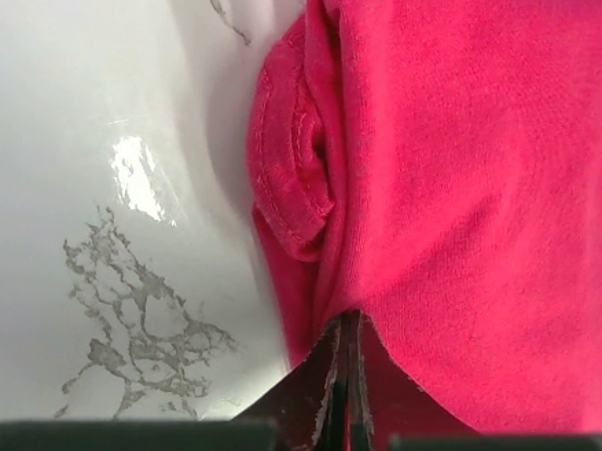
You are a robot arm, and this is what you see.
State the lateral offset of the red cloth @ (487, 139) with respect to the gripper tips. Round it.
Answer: 4 centimetres right
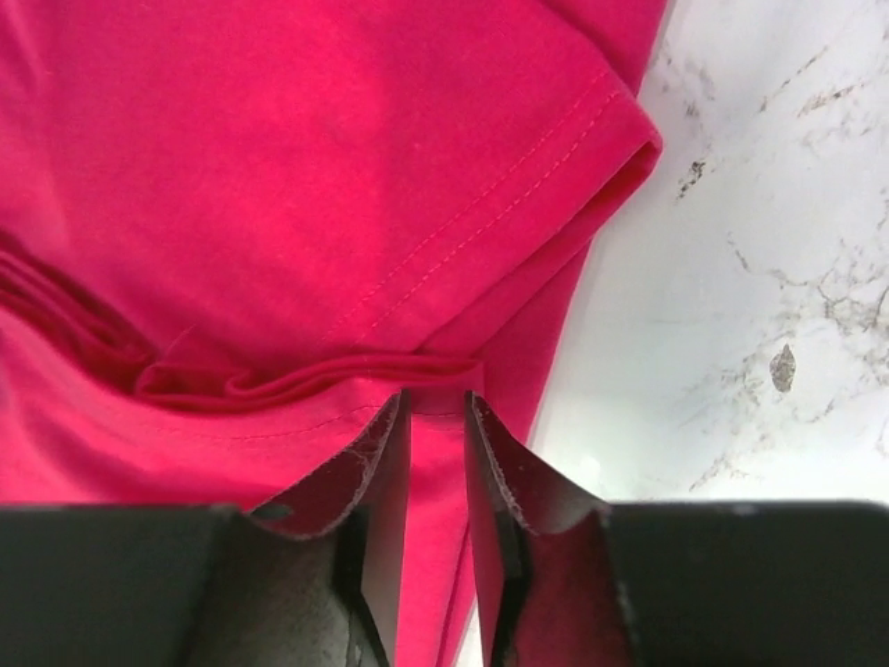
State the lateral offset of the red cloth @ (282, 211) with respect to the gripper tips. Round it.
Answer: 4 centimetres left
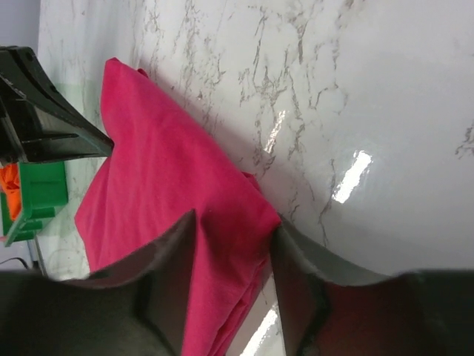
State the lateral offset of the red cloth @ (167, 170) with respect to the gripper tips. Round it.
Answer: 4 centimetres left
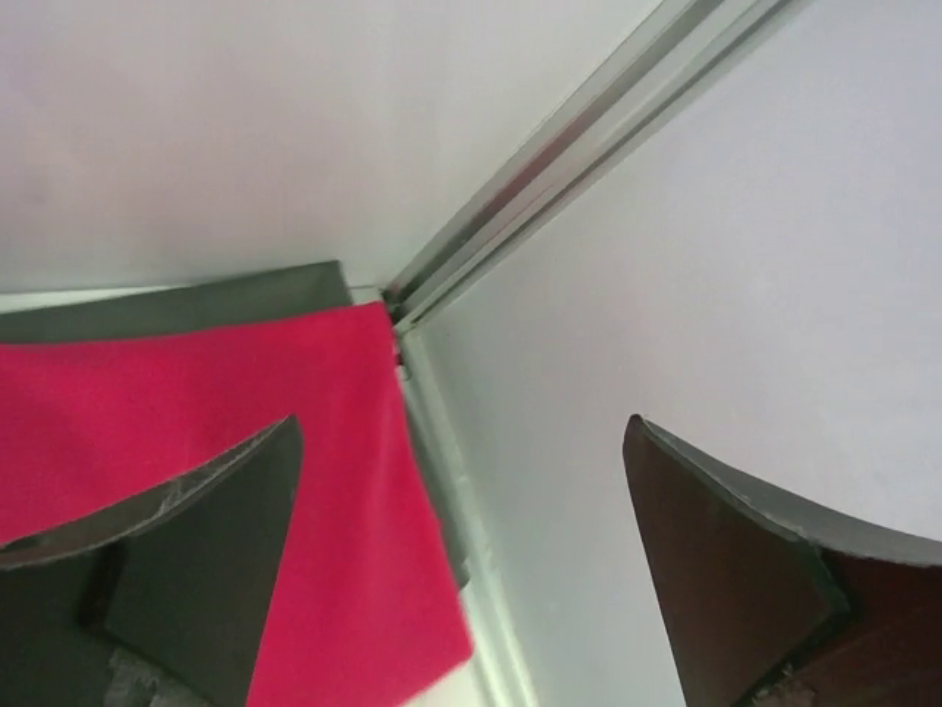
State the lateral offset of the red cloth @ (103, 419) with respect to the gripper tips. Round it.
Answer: 16 centimetres left
